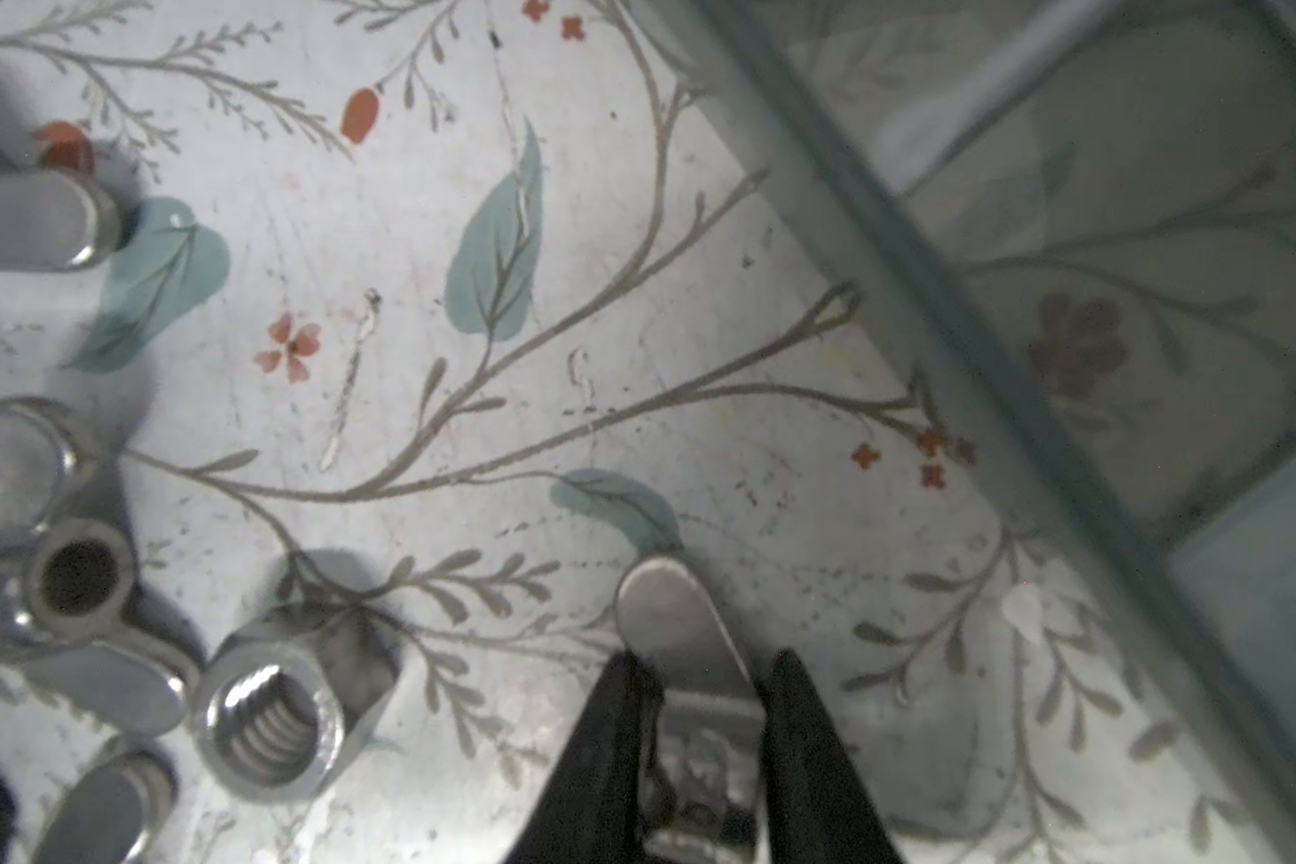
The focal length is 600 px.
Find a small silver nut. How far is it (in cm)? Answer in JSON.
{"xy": [296, 684], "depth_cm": 9.6}
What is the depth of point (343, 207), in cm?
9.8
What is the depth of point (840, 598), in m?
0.095
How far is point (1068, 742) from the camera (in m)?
0.093
